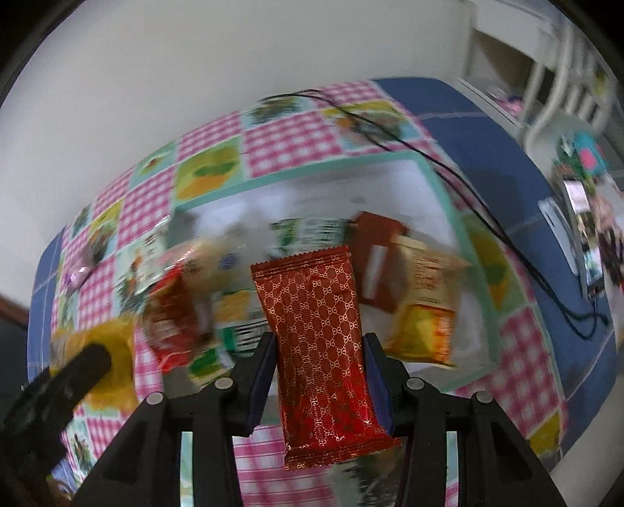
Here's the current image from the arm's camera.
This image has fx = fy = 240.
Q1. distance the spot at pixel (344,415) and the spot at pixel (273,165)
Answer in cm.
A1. approx. 27.6 centimetres

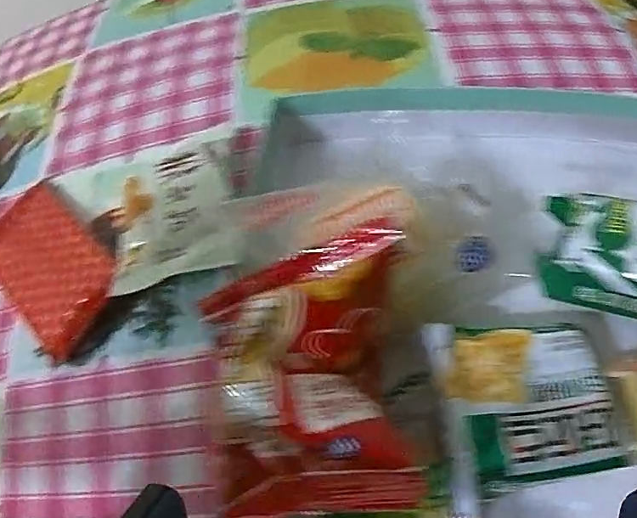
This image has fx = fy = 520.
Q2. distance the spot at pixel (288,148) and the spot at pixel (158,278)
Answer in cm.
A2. approx. 8.6 centimetres

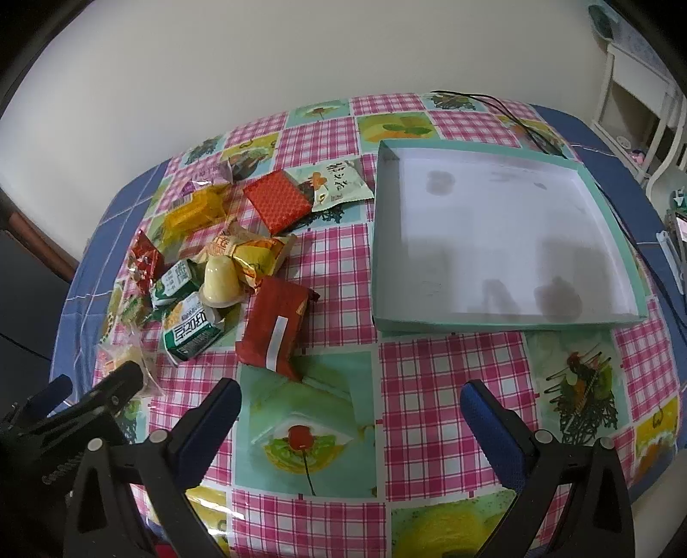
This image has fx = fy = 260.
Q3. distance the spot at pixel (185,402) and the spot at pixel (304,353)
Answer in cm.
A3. approx. 13.2 centimetres

